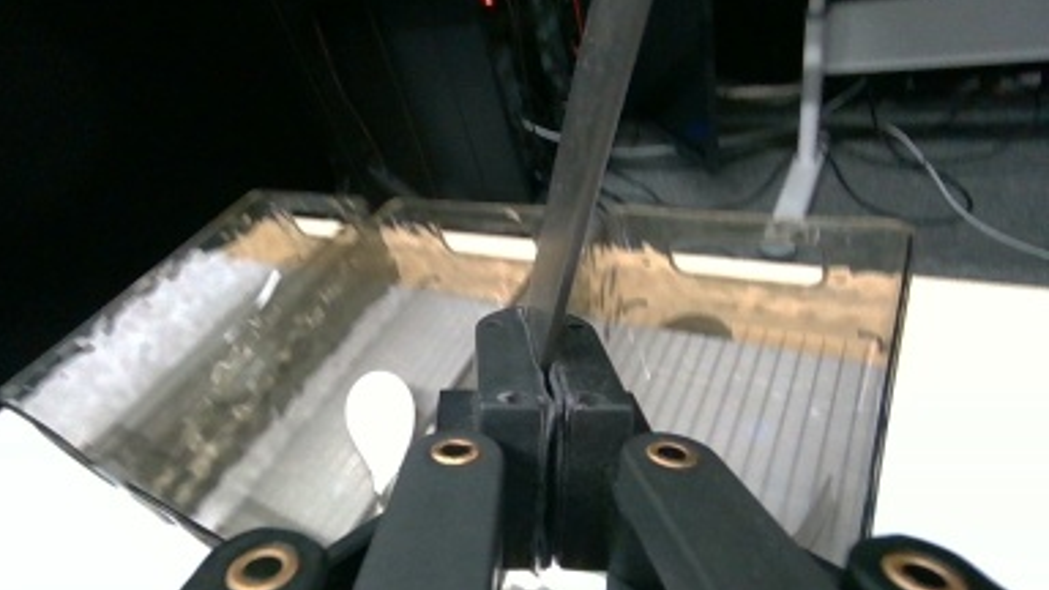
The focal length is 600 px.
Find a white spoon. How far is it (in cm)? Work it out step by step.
Pixel: (378, 400)
Opposite edges: (355, 445), (412, 420)
Size in pixels = √((412 - 355)² + (445 - 420)²) = 62 px
Real size ≈ 3.9 cm
Depth = focal length × real size / size in pixels = 600 × 3.9 / 62 = 37.7 cm
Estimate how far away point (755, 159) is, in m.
1.588
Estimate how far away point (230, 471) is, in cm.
40.4
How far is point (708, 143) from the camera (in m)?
1.482
